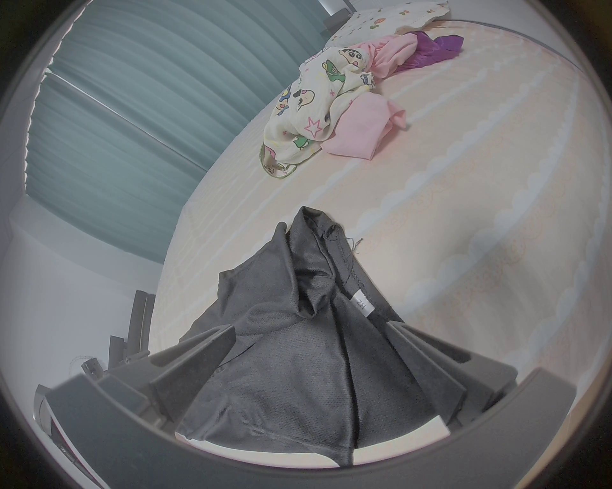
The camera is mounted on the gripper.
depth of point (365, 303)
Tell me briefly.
Maybe 11.7 cm.

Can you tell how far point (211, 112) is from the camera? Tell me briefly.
Around 96.5 cm.

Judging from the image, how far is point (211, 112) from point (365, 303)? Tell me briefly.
158.7 cm or so.

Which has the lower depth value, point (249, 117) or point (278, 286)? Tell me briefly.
Point (278, 286).

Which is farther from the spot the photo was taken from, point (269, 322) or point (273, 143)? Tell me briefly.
Point (273, 143).

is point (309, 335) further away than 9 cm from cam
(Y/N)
Y

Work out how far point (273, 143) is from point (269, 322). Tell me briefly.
About 23.2 cm.

